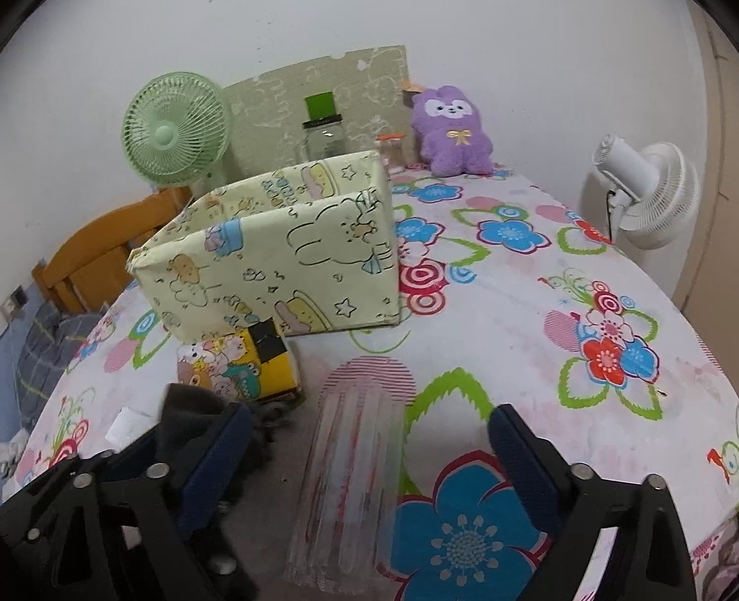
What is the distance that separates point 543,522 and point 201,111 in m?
0.57

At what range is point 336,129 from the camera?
18.56 inches

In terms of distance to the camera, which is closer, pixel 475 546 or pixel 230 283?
pixel 475 546

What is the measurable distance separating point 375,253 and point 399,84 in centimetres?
55.7

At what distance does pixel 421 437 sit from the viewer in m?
0.14

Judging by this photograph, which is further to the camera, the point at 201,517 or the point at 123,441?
the point at 123,441

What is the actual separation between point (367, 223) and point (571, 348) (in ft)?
0.50

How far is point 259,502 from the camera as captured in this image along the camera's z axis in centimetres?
12.4

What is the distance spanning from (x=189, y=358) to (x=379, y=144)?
1.667ft

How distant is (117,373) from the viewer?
0.23 metres

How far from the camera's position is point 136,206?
607 millimetres

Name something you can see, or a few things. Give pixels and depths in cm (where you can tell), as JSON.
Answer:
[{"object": "pale cartoon-print box", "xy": [282, 260], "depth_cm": 17.7}, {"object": "clear ribbed plastic packet", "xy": [344, 483]}, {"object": "dark grey cloth", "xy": [188, 408], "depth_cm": 12.0}, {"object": "flowered bench", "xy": [520, 300], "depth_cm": 21.2}]

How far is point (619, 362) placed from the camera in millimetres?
146

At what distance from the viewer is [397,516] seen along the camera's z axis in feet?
0.37

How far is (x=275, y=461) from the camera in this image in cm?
14.4

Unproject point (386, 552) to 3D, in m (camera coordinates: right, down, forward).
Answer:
(0.008, 0.108, 0.098)

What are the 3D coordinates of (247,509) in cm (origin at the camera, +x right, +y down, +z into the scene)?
(-6.3, 10.6, 12.1)

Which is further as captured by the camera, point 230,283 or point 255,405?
point 230,283
